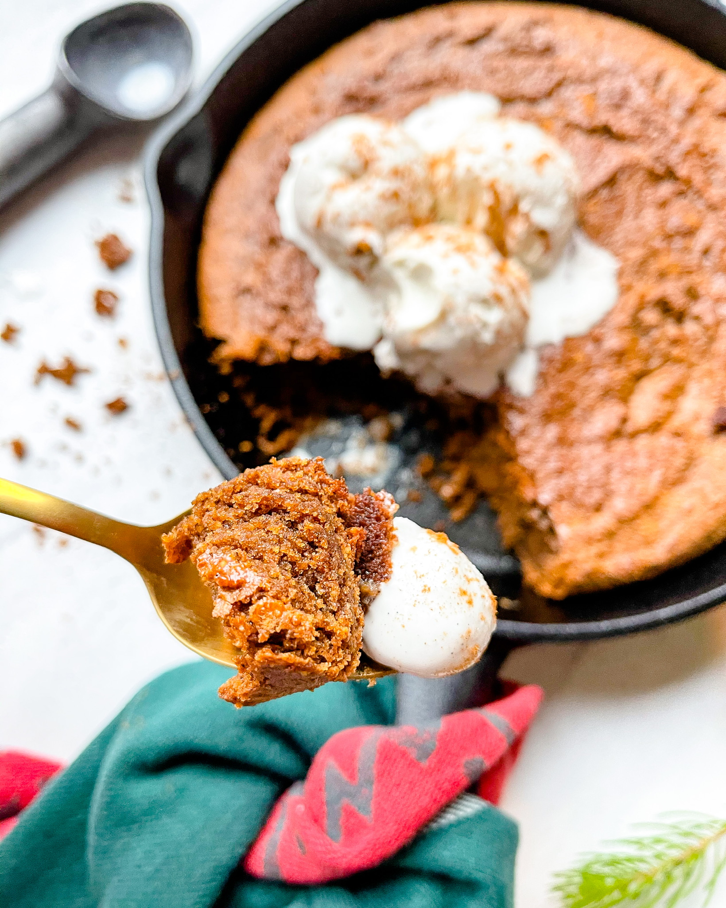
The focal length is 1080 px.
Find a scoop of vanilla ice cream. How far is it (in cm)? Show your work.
Position in the image: (450, 309)
Endpoints: (434, 224), (468, 393)
Size in pixels = √((468 - 434)² + (393 - 224)²) = 172 px
Real size ≈ 5.9 cm
Depth = focal length × real size / size in pixels = 1080 × 5.9 / 172 = 37.0 cm
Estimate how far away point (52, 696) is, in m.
0.417
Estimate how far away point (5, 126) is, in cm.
41.1
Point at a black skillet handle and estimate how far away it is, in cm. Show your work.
Position in the image: (451, 688)
Endpoints: (396, 715), (516, 644)
Size in pixels = √((516 - 396)² + (715 - 644)²) = 139 px
Real size ≈ 4.8 cm
Depth = focal length × real size / size in pixels = 1080 × 4.8 / 139 = 37.3 cm
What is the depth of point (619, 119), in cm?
37.9
